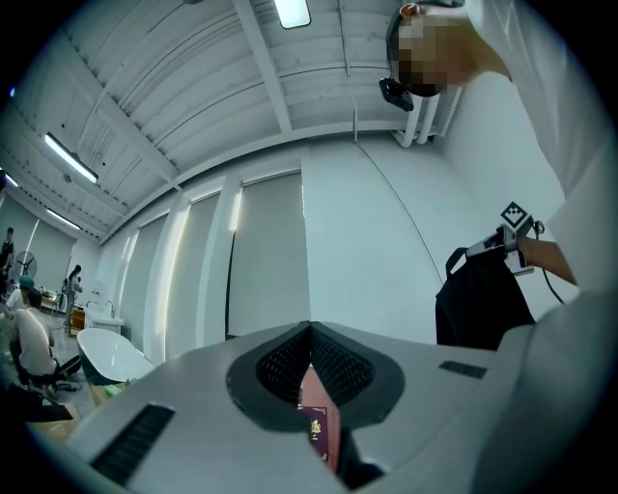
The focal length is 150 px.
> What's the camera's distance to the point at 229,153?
1.4 metres
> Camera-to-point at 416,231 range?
0.9 metres
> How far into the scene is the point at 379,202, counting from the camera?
1.0 metres
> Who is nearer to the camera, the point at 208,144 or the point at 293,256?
the point at 293,256
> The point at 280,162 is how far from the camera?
1.5 metres
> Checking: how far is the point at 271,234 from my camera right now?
1.3 metres
